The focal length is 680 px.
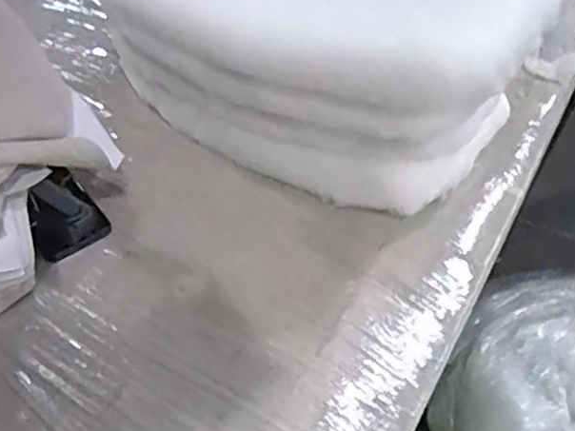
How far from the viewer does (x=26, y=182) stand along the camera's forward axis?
0.563 meters

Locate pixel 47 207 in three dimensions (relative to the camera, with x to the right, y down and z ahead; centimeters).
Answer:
(-24.9, -0.7, 68.4)

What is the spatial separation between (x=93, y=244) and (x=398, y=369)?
34.2cm

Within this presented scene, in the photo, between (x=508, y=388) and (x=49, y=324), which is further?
(x=508, y=388)

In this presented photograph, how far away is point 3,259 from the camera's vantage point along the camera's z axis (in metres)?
0.539

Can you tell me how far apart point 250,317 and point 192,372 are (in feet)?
0.257

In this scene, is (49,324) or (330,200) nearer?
(49,324)

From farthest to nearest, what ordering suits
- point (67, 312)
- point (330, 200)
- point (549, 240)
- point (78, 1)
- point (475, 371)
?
point (549, 240), point (475, 371), point (78, 1), point (330, 200), point (67, 312)

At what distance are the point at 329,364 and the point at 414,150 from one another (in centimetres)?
22.4

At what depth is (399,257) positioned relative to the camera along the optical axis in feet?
2.371

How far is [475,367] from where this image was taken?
1211mm

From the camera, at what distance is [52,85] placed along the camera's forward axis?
0.595m

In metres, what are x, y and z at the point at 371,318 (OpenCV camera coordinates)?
(0.079, 0.098, 0.666)

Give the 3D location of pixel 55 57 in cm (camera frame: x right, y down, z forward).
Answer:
(-33.7, -23.0, 95.2)

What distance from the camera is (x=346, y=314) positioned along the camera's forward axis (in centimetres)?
67.3

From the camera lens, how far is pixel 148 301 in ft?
2.237

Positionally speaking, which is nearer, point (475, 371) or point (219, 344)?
point (219, 344)

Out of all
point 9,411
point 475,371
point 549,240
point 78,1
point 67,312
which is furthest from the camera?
point 549,240

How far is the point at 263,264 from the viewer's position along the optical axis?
0.705 meters

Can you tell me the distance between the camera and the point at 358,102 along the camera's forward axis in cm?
61.7

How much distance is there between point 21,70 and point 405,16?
35.8 centimetres

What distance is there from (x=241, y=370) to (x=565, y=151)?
4.390 ft

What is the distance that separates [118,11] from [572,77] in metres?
0.606
